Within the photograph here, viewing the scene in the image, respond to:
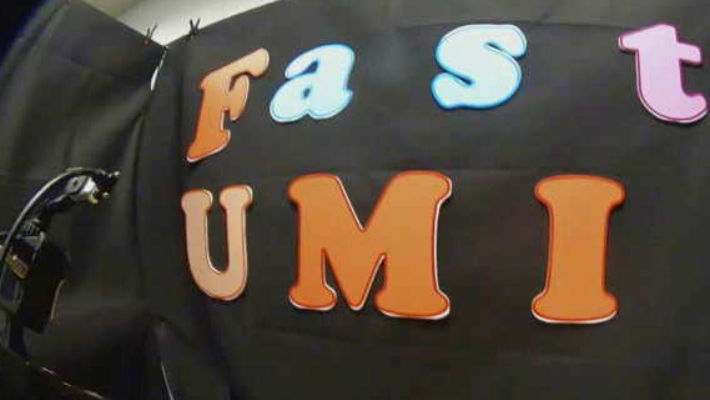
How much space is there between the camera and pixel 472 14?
0.835m

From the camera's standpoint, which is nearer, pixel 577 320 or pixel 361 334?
pixel 577 320

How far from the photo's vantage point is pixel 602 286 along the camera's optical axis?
0.582 meters

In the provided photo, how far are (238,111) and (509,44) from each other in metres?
0.699

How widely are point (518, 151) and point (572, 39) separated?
13.13 inches

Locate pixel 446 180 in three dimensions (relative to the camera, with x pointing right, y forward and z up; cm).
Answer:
(17.2, 74.8, 4.2)

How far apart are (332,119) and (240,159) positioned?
277 millimetres

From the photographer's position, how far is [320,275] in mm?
834

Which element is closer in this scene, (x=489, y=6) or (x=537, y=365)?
(x=537, y=365)

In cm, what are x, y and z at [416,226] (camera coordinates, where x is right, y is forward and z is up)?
(11.7, 75.5, -5.8)

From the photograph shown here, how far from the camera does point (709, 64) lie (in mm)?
579

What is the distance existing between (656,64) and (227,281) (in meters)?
1.137

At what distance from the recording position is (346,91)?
90.6 cm

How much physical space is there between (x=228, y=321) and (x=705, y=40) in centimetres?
137.3

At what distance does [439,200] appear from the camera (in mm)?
745

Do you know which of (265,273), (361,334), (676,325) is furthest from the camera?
(265,273)

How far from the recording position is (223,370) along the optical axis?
3.094 ft

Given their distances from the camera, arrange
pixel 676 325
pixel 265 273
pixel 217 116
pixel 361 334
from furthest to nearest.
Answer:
pixel 217 116
pixel 265 273
pixel 361 334
pixel 676 325

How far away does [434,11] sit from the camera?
877mm

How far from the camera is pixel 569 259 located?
2.032 ft

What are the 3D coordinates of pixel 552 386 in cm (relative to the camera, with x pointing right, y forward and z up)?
(33.5, 58.3, -38.6)

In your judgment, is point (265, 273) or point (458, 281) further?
point (265, 273)

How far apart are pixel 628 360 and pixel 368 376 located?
0.519 meters
